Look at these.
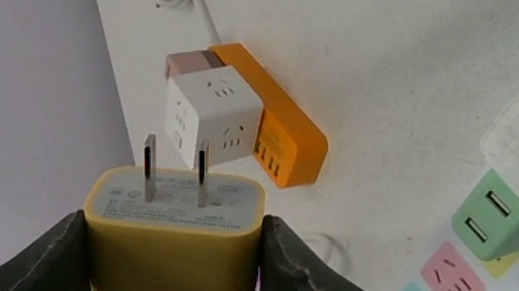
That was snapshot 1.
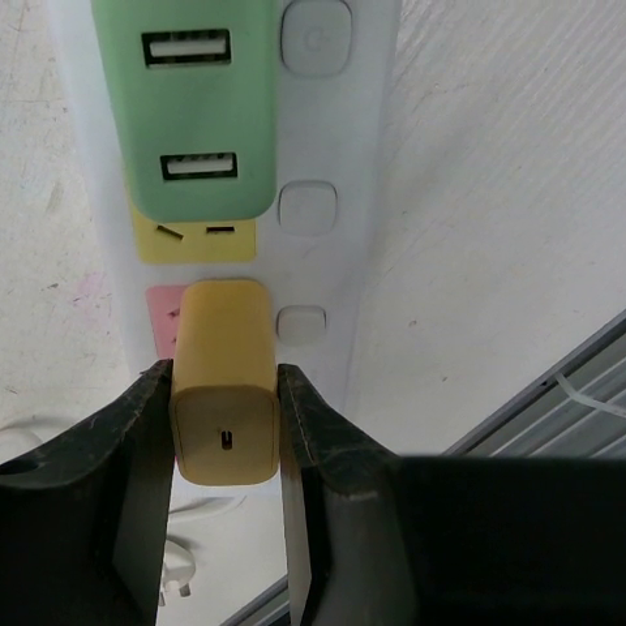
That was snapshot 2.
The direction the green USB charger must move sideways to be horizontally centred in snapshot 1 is left.
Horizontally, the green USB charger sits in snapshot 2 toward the left.
